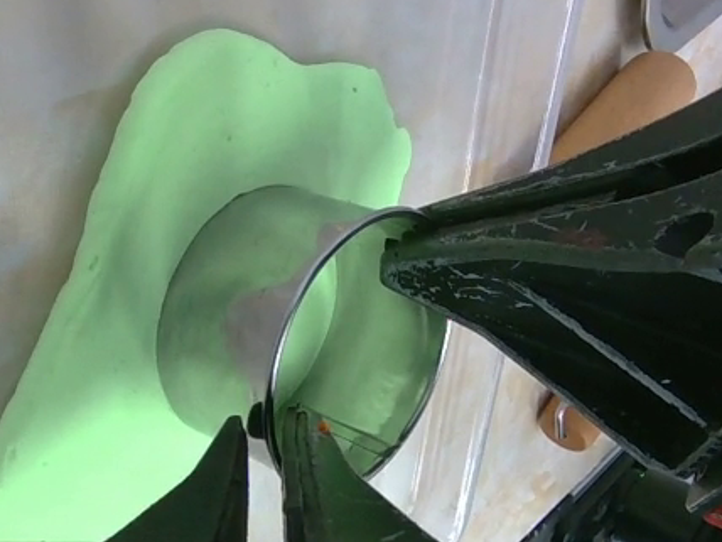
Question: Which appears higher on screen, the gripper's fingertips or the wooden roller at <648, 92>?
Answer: the wooden roller at <648, 92>

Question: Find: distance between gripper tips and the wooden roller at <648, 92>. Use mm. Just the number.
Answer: 223

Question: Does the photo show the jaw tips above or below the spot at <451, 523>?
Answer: above

